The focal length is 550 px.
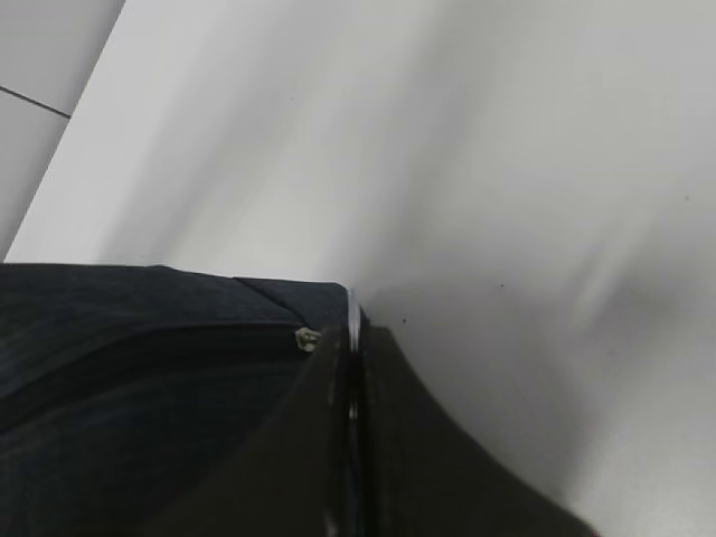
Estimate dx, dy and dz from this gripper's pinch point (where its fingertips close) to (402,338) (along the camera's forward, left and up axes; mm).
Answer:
(140, -21, -18)

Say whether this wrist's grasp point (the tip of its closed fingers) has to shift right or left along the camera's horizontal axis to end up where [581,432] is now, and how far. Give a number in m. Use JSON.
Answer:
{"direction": "right", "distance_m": 0.080}

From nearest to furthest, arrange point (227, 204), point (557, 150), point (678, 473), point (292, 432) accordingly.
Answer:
point (292, 432) → point (678, 473) → point (557, 150) → point (227, 204)

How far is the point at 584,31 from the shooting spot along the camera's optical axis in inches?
9.70

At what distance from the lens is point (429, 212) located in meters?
0.27

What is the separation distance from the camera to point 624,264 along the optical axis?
20.5 cm

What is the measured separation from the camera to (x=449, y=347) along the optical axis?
0.24m

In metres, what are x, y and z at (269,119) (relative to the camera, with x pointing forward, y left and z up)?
(0.399, 0.066, 0.094)

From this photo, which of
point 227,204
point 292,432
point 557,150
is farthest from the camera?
point 227,204

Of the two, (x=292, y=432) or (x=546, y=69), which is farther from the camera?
(x=546, y=69)

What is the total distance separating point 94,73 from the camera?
0.71 m

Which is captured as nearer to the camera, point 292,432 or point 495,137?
point 292,432

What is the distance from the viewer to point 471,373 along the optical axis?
0.23m

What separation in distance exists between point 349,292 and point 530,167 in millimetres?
111

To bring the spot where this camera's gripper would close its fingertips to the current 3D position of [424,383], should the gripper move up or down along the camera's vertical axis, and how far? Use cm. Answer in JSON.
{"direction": "down", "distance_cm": 3.5}

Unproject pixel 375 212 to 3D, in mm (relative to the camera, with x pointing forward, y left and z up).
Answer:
(298, -8, 20)

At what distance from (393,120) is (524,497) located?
0.881 feet

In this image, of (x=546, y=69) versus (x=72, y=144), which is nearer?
(x=546, y=69)

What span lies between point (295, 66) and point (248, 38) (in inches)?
3.46

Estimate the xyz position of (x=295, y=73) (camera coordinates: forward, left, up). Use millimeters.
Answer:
(393, 46, 125)

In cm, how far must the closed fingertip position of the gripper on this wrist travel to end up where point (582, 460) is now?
11.8

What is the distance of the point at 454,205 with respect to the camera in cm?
26.4

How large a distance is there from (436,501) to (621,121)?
0.20 meters

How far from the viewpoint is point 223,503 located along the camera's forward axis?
61mm

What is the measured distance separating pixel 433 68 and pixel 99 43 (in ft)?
1.91

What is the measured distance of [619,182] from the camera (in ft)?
0.71

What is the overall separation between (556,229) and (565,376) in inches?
2.33
